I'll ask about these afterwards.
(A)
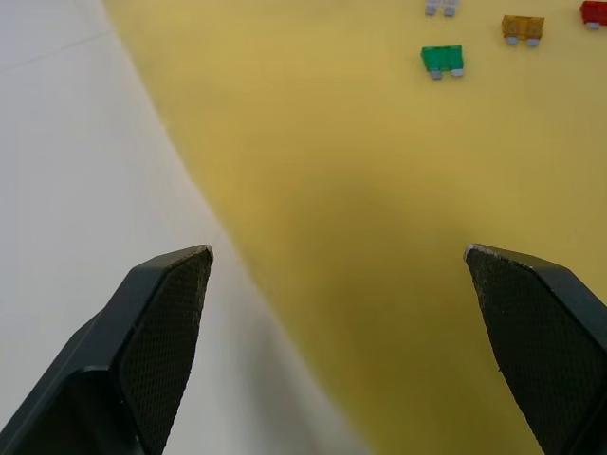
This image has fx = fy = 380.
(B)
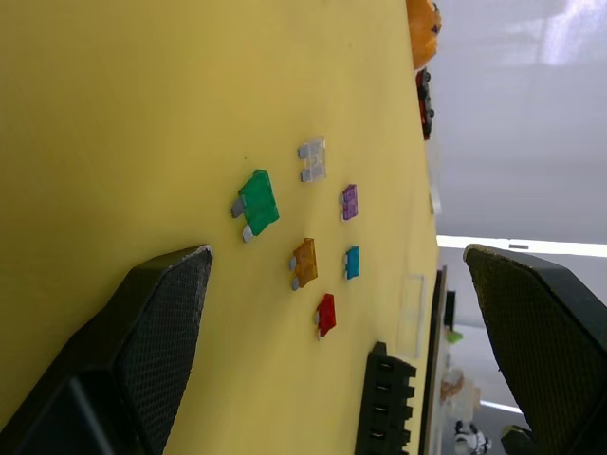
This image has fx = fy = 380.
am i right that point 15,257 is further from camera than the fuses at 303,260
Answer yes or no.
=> No
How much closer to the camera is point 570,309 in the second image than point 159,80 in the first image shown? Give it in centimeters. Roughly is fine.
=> 15
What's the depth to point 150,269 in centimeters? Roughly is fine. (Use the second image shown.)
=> 7
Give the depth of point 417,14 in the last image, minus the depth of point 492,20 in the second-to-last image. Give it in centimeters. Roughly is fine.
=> 19
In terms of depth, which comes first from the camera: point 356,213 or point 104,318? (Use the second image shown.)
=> point 104,318
